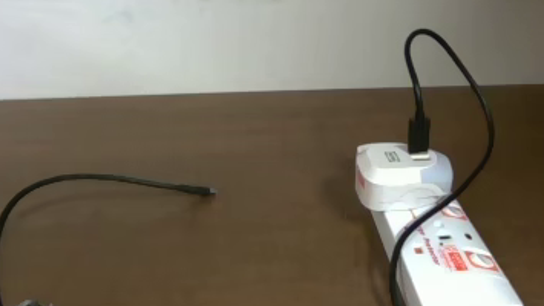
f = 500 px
The spot at pixel (360, 29) from the white adapter @ (403, 175), distance? In m, please. Roughly is fine.
0.29 metres.
what is distance of the spot at pixel (180, 291) to the camera
In m, please. Roughly is fine.
0.34 metres.
what's the real distance the spot at pixel (138, 279) to the spot at pixel (541, 118)
In m, please. Roughly is fine.
0.48 metres.
Measure the spot at pixel (180, 224) to the spot at pixel (357, 133), straight line. In m, please. Roughly is fine.
0.23 metres.
Could you work out the distance between the spot at pixel (49, 282) and the spot at pixel (180, 291)? In m, please. Roughly is fine.
0.09 metres.
So how far away from us is the spot at pixel (180, 224) in this picture? In m, please. Roughly is fine.
0.40 metres.
Find the depth of the white adapter @ (403, 175). In m, please. Roughly is fine.
0.36 metres.
